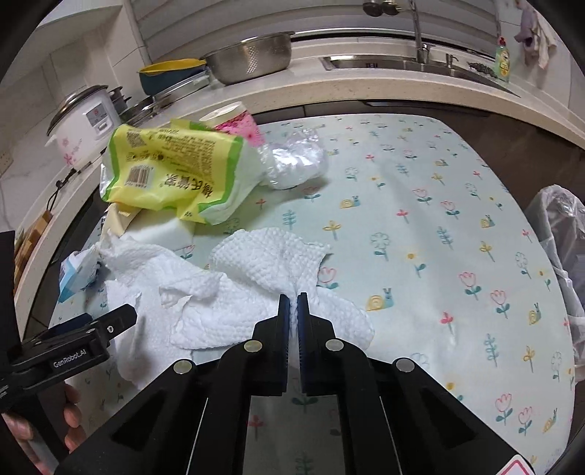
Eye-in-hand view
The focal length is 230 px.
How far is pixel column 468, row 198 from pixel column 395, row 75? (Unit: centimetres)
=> 29.6cm
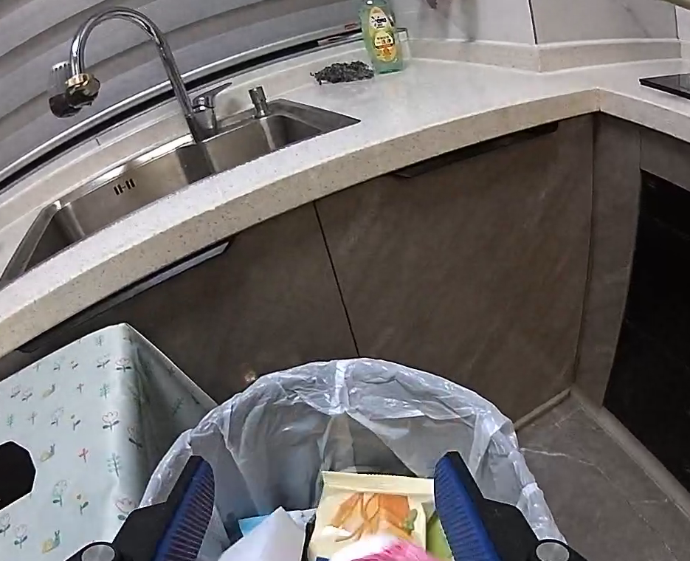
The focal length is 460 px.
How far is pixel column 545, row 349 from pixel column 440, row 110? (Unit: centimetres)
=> 55.4cm
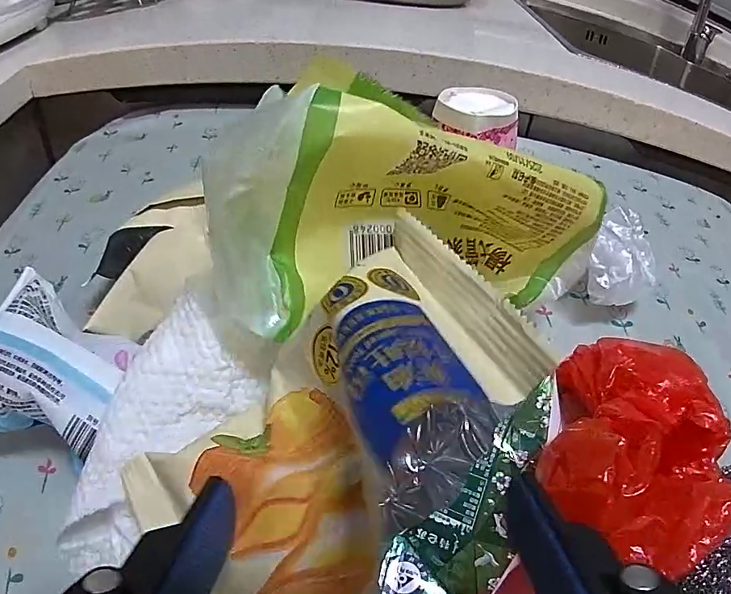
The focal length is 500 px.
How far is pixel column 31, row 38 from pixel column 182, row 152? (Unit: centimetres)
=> 34.8cm
